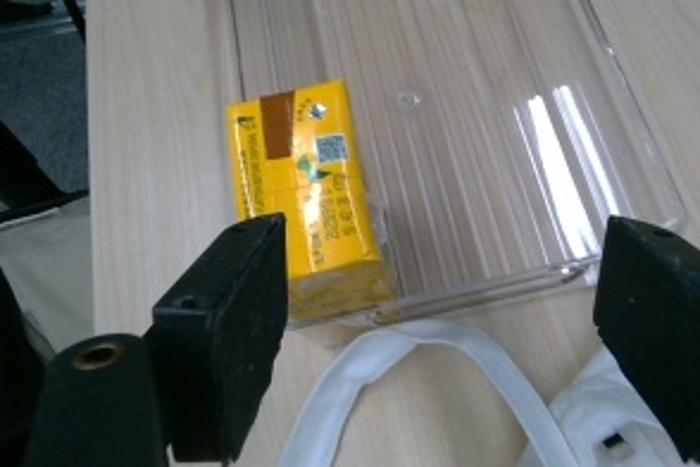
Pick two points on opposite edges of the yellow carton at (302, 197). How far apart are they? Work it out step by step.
Physical span: about 7.5 cm
Opposite edges: (278, 93), (330, 314)
Span in the image = sqrt((330 - 278)^2 + (314 - 93)^2) = 227 px
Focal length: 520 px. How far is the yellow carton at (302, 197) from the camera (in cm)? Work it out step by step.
Distance from the camera = focal length * physical span / span in the image = 520 * 7.5 / 227 = 17.2 cm
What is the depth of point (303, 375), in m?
0.247
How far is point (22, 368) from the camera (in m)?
0.336
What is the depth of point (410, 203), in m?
0.276
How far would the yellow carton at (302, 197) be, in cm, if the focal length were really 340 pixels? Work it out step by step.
Distance from the camera = focal length * physical span / span in the image = 340 * 7.5 / 227 = 11.2 cm
